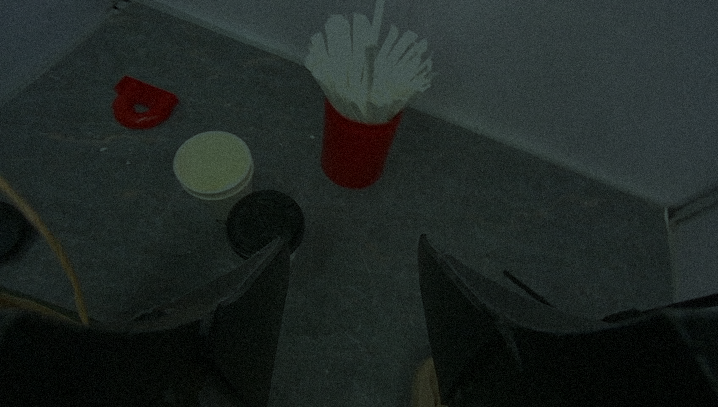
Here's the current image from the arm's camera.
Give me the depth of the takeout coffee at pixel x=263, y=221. roughly 416mm
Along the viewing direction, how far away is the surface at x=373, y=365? roughly 469mm
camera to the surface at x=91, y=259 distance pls roughly 486mm
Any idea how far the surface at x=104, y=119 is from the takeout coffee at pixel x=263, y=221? roughly 388mm
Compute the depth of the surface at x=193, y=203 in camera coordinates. roughly 544mm
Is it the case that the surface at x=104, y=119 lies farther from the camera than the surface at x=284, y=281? yep
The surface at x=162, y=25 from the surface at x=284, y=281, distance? roughly 775mm
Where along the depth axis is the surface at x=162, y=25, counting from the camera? roughly 712mm
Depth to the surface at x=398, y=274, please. roughly 532mm
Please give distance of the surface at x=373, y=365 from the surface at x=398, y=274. roughly 129mm
